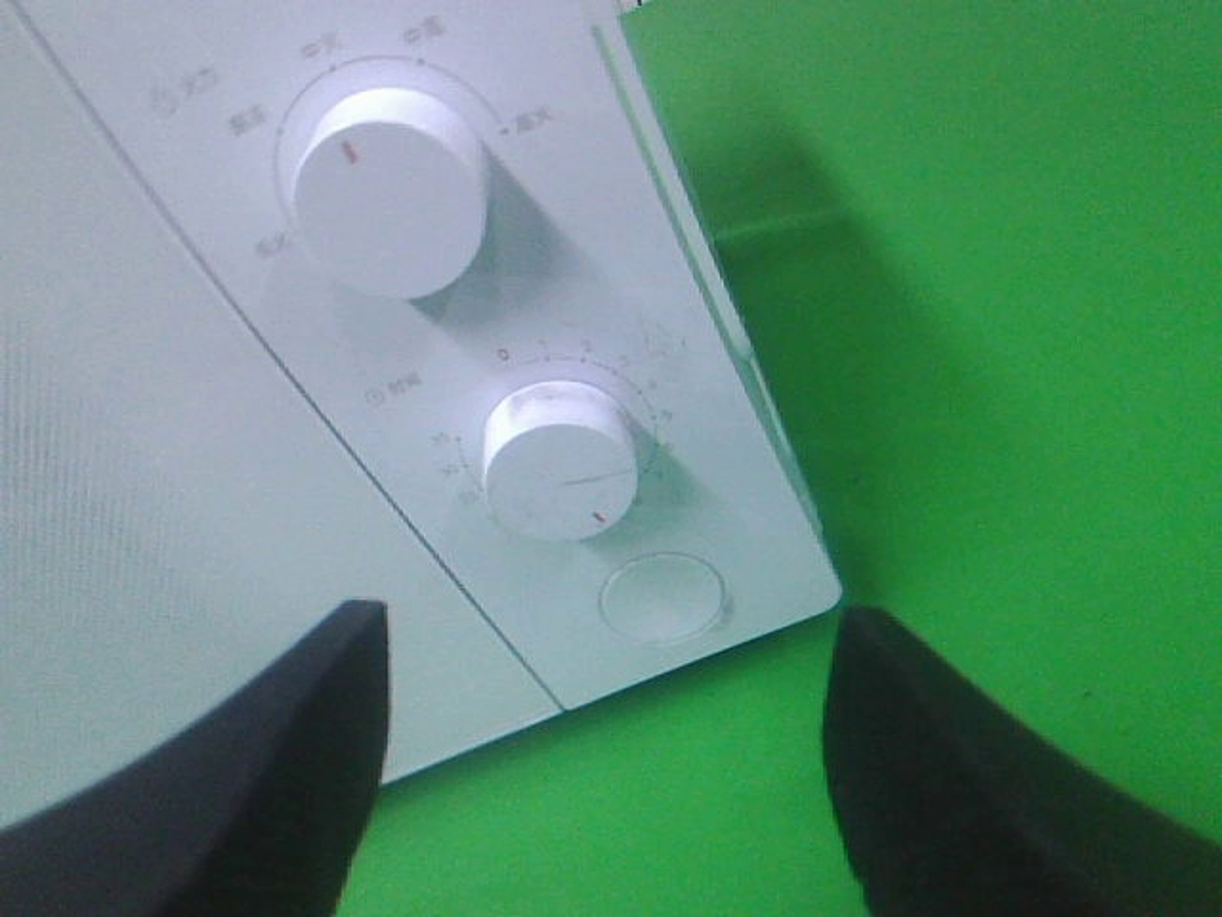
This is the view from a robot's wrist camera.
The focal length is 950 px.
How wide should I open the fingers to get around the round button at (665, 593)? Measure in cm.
Probably around 3.4 cm.
